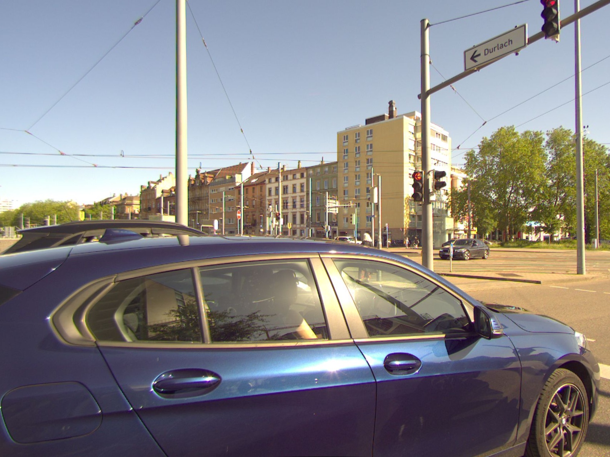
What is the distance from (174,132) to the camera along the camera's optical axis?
8.56 m

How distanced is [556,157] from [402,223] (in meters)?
27.6

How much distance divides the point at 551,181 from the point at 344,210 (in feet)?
128

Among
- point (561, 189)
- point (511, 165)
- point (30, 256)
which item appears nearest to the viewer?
point (30, 256)

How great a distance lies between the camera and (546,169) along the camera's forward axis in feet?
210

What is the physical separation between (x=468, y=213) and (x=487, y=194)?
6946mm

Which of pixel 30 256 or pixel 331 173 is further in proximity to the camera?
pixel 331 173

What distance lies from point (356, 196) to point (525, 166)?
1174 inches

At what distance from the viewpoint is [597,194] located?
58167 mm

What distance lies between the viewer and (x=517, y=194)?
237ft

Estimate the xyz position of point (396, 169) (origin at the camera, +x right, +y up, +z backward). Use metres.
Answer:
(16.85, 10.28, -67.83)

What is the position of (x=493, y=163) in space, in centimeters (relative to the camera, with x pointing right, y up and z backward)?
(3239, 1072, -6287)

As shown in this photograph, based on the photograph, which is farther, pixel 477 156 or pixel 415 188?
pixel 477 156

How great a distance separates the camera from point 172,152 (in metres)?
8.73

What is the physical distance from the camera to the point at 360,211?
241 feet

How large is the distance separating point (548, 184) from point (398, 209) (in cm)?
2975

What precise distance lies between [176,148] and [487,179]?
6767cm

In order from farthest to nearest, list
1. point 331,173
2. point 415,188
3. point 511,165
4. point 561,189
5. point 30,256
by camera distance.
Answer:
point 331,173 > point 561,189 > point 511,165 > point 415,188 > point 30,256

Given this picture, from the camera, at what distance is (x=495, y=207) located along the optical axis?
7411cm

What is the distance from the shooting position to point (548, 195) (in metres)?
60.8

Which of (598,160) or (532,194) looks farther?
(598,160)

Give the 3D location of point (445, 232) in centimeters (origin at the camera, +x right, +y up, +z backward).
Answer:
(1905, -58, -4998)

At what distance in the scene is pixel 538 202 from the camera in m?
62.2
